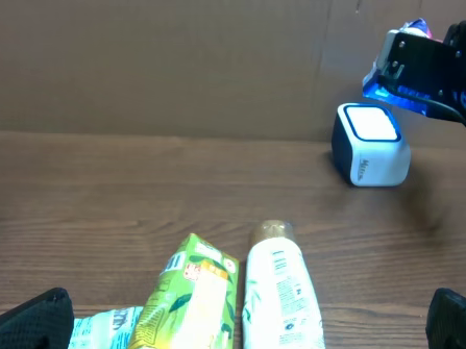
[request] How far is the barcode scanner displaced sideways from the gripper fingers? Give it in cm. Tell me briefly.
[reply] 18.0 cm right, more or less.
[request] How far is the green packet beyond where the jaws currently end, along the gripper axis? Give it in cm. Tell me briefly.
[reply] Something like 10.9 cm.
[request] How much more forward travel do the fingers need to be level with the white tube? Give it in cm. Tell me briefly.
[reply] That'd be 12.3 cm.
